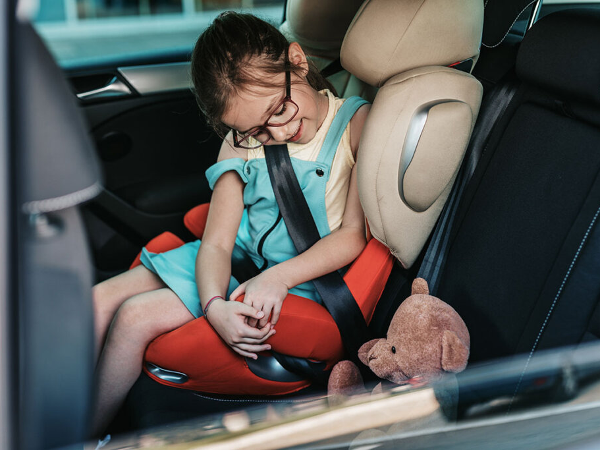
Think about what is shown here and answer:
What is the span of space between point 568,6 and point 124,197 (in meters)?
1.35

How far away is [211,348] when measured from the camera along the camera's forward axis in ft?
3.67

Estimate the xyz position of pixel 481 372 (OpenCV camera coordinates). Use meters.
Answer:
(0.27, 0.22, 0.88)

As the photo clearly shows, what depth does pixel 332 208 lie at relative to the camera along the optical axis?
1287mm

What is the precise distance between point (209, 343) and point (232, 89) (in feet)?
1.55

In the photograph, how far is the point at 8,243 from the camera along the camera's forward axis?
21.9 inches

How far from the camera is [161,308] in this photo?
46.7 inches

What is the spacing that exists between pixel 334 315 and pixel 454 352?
30 centimetres

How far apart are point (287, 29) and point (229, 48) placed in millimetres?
605

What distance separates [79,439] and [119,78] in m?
1.51

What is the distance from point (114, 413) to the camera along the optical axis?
3.32 ft

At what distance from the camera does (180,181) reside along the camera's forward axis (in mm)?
1979

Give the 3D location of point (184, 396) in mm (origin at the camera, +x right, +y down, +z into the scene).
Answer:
(-214, 317, 1101)

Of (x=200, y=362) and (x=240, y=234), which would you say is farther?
(x=240, y=234)

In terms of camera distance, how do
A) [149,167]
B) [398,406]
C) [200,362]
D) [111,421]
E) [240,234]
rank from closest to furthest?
[398,406], [111,421], [200,362], [240,234], [149,167]

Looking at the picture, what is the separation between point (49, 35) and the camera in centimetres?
76

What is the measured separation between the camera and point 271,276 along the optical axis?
1171 mm

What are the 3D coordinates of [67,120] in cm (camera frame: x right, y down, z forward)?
(-23, -10, 58)

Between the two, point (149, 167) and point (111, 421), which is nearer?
point (111, 421)

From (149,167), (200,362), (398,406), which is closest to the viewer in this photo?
(398,406)

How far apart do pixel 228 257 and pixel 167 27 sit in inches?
33.1

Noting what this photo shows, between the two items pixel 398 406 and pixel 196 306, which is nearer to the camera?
pixel 398 406

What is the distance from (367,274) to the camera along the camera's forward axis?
1200 mm
